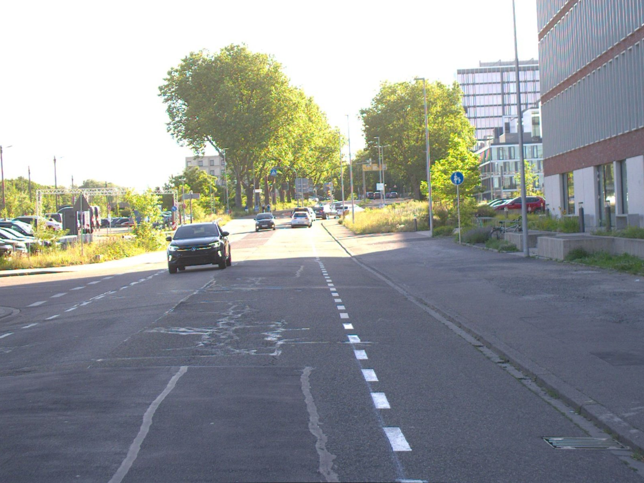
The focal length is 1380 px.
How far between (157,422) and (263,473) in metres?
2.13

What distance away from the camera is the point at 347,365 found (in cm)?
1383

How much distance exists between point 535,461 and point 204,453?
6.78 feet

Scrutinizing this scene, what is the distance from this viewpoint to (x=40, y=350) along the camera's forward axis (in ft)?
56.0

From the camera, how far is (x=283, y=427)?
976cm

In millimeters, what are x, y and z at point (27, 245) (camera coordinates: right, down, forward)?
(-12121, 170, 56909)

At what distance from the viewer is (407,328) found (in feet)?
59.5

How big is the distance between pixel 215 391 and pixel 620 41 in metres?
45.0

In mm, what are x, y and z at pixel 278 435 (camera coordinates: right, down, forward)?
(-296, 1313, 9401)

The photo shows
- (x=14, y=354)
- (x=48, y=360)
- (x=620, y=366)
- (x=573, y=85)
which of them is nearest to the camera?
(x=620, y=366)

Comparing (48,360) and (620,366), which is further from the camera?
(48,360)

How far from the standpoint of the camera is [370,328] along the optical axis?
716 inches

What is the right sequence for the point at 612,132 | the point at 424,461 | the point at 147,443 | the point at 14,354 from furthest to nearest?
1. the point at 612,132
2. the point at 14,354
3. the point at 147,443
4. the point at 424,461

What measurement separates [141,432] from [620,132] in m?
47.5

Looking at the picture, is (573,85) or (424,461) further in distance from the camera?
(573,85)

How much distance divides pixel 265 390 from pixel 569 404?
254cm

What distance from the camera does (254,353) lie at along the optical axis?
15.2 m

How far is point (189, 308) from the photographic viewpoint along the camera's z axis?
23.2 metres

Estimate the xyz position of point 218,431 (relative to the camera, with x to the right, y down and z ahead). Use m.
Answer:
(-0.71, 1.30, 9.53)

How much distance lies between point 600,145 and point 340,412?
51340 mm

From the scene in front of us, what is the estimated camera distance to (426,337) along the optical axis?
1677 cm

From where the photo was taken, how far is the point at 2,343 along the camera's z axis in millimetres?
19384

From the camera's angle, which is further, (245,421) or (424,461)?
(245,421)
